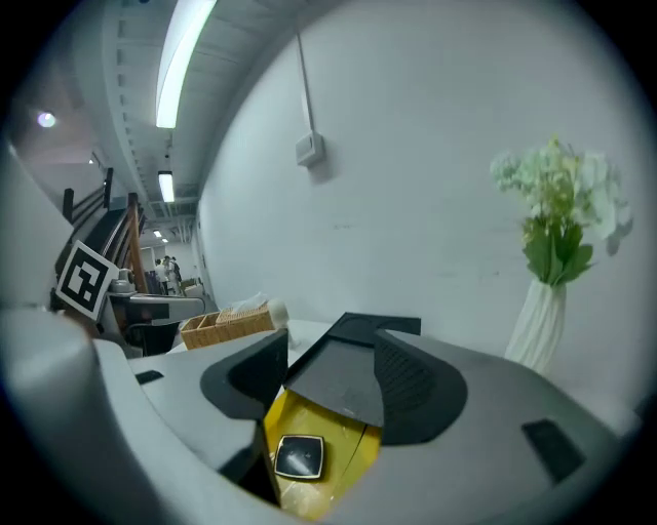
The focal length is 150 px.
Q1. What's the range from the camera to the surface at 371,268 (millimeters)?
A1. 413

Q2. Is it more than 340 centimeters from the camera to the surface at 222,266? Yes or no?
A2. No

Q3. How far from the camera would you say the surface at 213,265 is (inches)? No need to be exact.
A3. 87

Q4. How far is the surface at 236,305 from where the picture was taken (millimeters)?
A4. 482

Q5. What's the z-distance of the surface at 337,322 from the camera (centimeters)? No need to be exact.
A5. 39

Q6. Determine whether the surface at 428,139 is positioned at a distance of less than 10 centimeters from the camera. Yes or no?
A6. No

